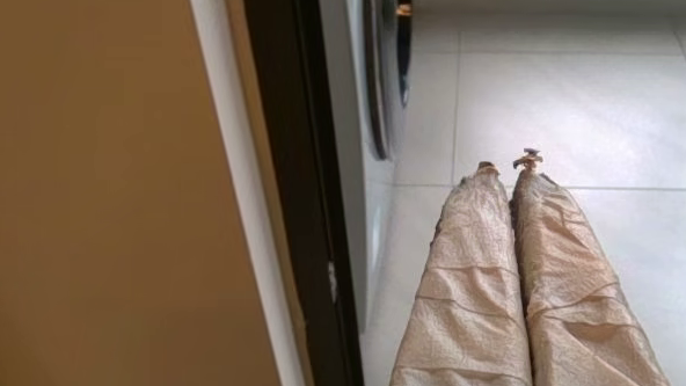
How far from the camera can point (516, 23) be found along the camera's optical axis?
2062 millimetres

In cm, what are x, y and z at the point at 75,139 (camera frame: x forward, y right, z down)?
(55.2, -18.2, -3.6)

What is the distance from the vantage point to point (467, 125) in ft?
5.761

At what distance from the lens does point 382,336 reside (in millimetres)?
1285

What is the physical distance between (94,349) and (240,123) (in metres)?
0.263

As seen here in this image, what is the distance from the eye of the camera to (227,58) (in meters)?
0.546

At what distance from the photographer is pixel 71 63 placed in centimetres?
51.4

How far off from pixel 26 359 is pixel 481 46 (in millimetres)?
1546

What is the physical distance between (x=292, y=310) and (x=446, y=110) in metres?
1.153

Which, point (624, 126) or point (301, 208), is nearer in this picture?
point (301, 208)

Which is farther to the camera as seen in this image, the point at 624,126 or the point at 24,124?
the point at 624,126

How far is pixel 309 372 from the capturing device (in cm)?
80.8

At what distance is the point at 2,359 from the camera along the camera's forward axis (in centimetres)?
71.2

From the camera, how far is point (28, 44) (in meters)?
0.511

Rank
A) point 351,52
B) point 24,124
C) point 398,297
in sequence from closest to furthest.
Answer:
point 24,124 < point 351,52 < point 398,297

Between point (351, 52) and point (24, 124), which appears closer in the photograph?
point (24, 124)

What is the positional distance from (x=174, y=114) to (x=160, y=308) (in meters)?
0.199

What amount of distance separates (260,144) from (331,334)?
0.240 metres

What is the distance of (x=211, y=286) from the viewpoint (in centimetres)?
62.5

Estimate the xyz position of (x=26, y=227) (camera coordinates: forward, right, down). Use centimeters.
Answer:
(60.9, -23.8, 2.8)

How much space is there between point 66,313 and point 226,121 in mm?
249

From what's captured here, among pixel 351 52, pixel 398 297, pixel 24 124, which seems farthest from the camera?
pixel 398 297

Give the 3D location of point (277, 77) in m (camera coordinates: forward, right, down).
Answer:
(0.584, -0.047, -0.087)
